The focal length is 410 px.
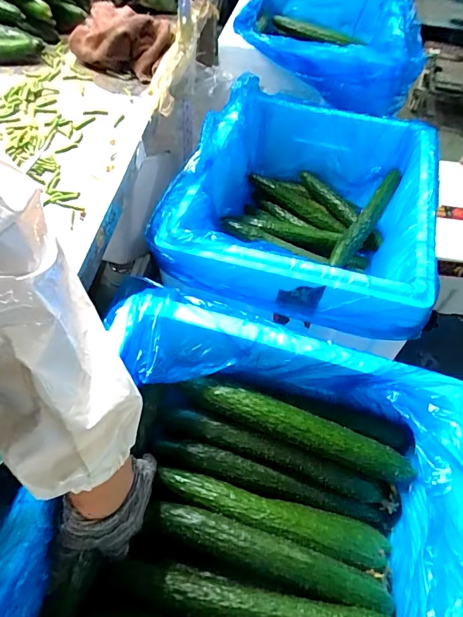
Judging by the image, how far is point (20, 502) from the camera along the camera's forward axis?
0.33 metres

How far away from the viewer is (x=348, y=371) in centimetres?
41.6

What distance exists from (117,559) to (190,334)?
23.0 cm

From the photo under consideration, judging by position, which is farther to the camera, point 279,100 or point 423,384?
point 279,100

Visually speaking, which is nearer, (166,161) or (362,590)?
(362,590)

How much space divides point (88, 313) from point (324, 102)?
0.76 metres

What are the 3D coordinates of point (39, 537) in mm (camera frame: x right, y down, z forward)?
(-155, 184, 327)

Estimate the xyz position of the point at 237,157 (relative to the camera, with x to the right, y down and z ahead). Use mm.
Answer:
(11, -278, 751)

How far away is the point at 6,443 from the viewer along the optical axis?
0.905 feet

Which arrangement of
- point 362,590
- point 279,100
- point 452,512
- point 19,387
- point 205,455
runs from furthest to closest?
point 279,100 > point 205,455 > point 362,590 > point 452,512 > point 19,387

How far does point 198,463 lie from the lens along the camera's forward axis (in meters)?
0.46

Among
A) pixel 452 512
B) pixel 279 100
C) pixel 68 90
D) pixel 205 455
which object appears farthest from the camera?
pixel 279 100

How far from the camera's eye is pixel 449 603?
0.31 metres

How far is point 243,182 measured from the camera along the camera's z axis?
79.8 centimetres

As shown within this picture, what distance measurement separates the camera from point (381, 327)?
55.0 cm

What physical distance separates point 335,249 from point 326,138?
0.27m

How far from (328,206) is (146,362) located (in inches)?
22.03

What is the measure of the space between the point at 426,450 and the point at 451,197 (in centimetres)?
104.4

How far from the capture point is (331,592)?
38.6cm

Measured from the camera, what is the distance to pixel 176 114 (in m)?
0.82

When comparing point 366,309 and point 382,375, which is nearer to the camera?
point 382,375

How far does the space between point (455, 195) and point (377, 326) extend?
86.2 cm

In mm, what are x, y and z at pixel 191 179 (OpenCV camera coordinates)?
(-63, -203, 639)
